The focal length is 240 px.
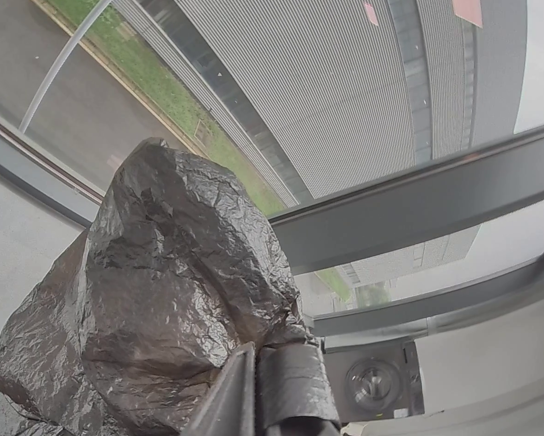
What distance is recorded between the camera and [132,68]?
32.2cm

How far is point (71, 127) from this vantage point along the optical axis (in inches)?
15.42

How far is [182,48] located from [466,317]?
233.2 centimetres

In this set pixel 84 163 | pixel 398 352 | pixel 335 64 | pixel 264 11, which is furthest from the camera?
pixel 398 352

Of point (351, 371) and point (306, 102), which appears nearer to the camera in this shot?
point (306, 102)

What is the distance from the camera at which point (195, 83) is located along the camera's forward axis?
1.186 ft

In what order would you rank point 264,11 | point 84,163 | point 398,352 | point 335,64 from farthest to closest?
1. point 398,352
2. point 84,163
3. point 335,64
4. point 264,11

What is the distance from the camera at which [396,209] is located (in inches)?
21.43

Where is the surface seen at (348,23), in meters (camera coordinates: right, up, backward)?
(0.118, 0.287, -0.291)

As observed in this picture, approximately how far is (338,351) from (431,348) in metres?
0.731

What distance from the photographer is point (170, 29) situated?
28.1 cm

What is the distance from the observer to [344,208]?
609 millimetres

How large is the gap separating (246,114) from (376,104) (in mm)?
244

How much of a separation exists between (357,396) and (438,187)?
1.697m

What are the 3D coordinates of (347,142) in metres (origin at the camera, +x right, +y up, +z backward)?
(0.160, 0.158, -0.486)

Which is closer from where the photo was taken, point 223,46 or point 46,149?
point 223,46

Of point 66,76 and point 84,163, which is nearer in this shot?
point 66,76

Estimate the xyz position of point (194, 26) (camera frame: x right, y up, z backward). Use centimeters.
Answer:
(-10.8, 28.1, -28.2)

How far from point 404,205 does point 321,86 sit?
1.171 ft

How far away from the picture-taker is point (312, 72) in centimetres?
35.6

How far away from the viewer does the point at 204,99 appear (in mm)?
389

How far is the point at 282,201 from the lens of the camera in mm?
649

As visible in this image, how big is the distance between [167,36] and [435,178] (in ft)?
2.453
